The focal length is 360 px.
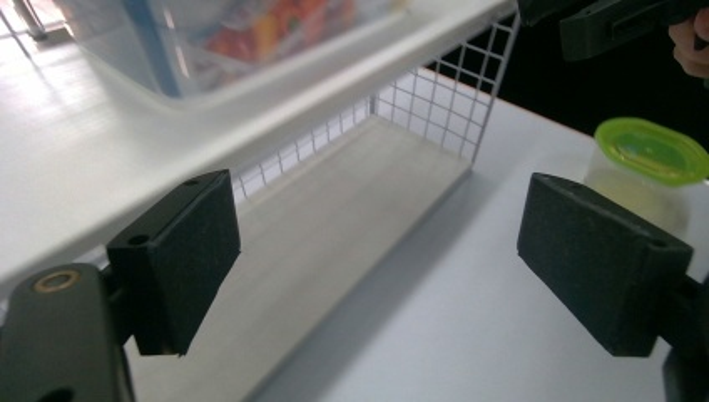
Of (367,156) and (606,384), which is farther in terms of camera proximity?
(367,156)

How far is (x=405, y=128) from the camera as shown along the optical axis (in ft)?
1.55

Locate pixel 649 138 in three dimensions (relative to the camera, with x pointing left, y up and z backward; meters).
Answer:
(-0.315, 0.067, -0.384)

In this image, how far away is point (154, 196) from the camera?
124 millimetres

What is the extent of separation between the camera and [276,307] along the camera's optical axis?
0.977ft

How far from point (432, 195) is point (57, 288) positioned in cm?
35.4

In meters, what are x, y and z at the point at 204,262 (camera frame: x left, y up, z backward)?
(0.035, -0.014, -0.085)

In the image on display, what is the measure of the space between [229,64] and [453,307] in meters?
0.26

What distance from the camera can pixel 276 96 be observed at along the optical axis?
0.17 metres

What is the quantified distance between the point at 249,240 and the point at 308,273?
0.07 meters

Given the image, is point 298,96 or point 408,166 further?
point 408,166

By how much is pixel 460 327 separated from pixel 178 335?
274mm

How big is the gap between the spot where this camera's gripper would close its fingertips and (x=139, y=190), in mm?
84

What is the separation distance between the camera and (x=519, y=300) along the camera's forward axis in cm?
32.2

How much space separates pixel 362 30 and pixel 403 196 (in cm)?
20.4

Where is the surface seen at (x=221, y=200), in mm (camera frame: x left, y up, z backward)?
(34, 0, -93)

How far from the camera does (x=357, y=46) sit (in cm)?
20.5

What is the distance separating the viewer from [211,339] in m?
0.28

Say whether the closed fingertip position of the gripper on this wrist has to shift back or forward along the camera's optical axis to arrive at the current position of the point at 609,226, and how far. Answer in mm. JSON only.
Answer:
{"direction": "back", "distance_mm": 36}

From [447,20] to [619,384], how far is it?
297 mm

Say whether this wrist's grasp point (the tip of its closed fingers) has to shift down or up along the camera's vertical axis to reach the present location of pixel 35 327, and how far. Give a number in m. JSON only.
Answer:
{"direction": "down", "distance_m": 0.017}

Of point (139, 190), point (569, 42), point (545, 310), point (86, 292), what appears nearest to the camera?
point (86, 292)

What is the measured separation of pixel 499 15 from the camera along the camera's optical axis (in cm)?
27.4

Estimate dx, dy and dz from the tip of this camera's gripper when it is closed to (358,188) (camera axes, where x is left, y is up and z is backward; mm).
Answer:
(6, 16, -284)

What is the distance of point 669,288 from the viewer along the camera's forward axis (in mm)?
70

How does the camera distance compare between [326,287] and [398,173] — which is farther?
[398,173]

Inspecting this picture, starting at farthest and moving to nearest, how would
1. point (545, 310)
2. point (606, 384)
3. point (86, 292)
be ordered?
1. point (545, 310)
2. point (606, 384)
3. point (86, 292)
